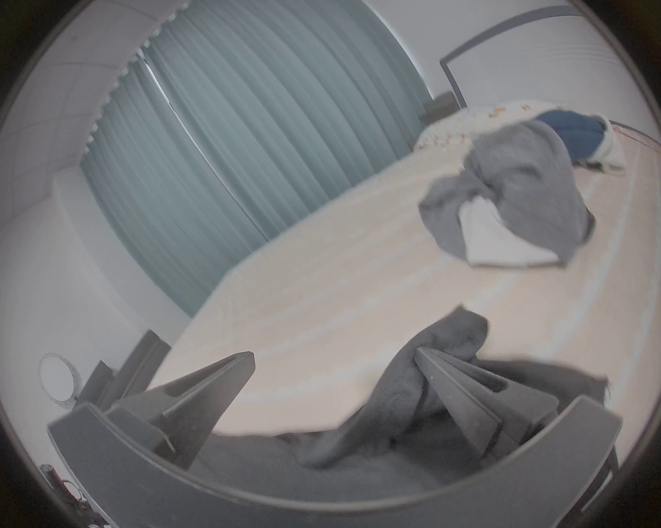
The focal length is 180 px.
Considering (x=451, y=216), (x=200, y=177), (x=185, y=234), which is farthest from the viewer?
(x=185, y=234)

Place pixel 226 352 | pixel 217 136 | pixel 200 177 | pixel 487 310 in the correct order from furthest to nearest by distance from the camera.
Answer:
1. pixel 200 177
2. pixel 217 136
3. pixel 226 352
4. pixel 487 310

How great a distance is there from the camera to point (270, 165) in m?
1.170

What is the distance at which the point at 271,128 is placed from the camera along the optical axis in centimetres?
103.5

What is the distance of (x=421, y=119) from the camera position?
106.7cm

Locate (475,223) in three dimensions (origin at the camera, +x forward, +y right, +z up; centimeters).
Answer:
(16.7, 16.6, 4.6)

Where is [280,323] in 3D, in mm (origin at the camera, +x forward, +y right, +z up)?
(319, -93, -113)

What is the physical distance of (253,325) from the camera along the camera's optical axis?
37.5 cm

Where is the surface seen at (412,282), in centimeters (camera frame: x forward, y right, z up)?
(21.8, 10.7, -2.5)

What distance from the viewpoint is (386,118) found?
3.468 ft

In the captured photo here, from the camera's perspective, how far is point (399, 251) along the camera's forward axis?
284 millimetres

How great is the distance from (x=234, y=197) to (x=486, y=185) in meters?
1.524

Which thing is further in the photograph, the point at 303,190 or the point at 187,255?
the point at 187,255

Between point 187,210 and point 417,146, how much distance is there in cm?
189.0

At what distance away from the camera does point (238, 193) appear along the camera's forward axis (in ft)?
4.127

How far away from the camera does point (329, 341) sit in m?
0.221

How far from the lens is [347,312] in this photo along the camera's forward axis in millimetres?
246

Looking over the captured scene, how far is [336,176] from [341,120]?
409 mm

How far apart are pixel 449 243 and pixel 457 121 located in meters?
0.761

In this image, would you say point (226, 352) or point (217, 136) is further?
point (217, 136)

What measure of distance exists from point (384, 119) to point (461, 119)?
2.451ft

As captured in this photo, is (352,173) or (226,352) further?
(352,173)

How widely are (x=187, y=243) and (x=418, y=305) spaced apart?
6.562 ft
